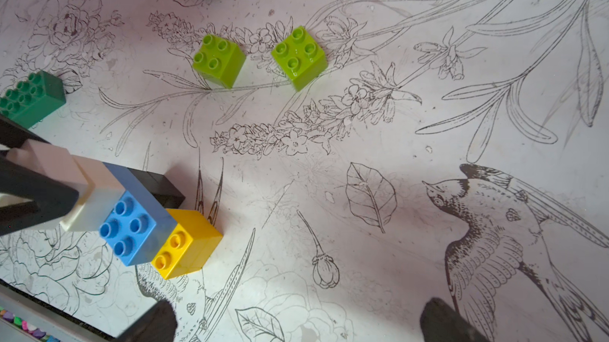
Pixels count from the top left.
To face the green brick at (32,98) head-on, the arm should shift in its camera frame up.
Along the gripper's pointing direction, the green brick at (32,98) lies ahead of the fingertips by 201 millimeters.
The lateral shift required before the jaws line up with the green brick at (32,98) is 274 millimeters left.
